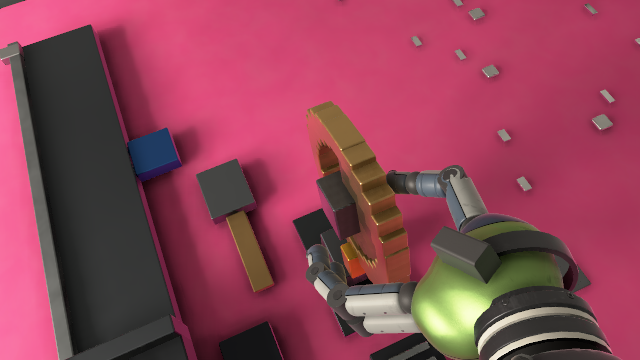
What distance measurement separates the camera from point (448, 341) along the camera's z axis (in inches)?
10.20

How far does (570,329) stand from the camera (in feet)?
0.710

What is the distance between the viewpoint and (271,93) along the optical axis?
0.740 meters

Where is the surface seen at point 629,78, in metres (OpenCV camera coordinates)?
(0.456, -0.150, 0.717)

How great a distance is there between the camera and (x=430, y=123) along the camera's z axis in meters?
0.698

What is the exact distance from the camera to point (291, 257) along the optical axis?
2.011ft

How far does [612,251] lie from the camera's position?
594 millimetres

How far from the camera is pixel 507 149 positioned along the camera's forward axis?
0.671 meters

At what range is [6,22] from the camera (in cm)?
84.6

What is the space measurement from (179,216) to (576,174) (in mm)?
531

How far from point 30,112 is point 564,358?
73.5 centimetres

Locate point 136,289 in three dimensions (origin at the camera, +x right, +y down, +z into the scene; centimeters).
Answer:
(-21.7, 12.9, 57.5)

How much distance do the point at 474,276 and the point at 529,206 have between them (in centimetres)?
42.0

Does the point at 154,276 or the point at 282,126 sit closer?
the point at 154,276

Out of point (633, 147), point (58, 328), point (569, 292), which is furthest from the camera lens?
point (633, 147)

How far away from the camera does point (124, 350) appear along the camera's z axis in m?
0.481

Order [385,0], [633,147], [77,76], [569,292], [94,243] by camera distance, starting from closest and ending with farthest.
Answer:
[569,292], [94,243], [633,147], [77,76], [385,0]

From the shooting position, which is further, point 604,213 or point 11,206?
point 11,206

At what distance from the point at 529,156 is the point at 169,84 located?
0.542m

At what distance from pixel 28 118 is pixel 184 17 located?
0.297 metres

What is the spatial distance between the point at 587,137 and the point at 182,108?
1.914 ft

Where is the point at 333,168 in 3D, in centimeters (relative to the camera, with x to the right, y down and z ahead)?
(1.4, -1.2, 50.2)

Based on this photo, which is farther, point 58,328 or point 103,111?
point 103,111
